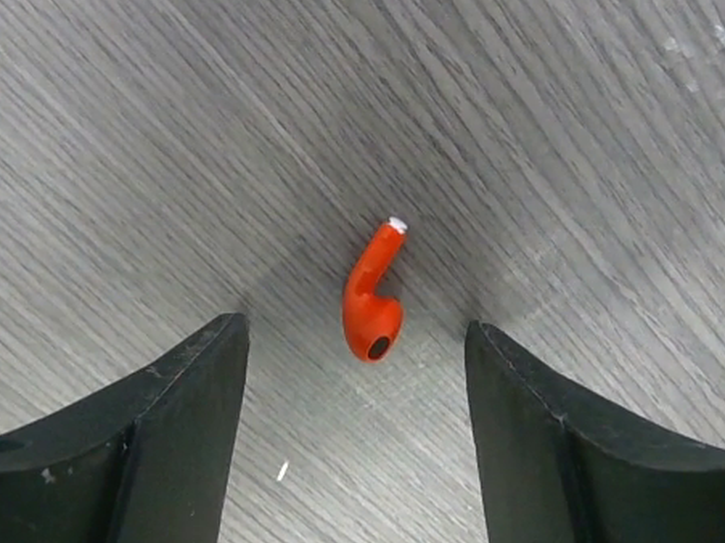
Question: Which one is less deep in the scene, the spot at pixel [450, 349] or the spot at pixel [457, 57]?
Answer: spot at pixel [457, 57]

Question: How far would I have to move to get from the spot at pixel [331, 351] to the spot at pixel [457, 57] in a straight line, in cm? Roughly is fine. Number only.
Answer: 7

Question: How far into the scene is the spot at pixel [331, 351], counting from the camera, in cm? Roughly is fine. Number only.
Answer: 16

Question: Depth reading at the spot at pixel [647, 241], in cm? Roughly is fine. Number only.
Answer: 14

